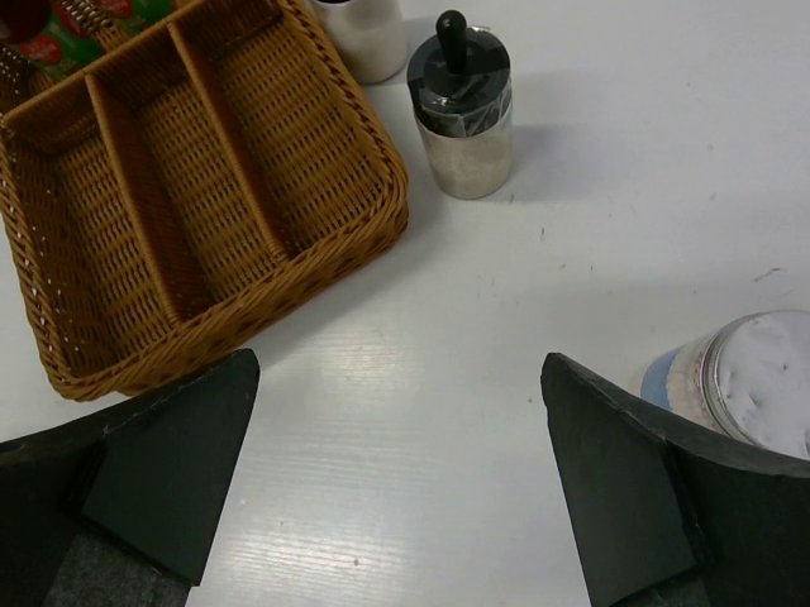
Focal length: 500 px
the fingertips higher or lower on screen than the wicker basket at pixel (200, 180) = lower
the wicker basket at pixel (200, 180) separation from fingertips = 0.355 m
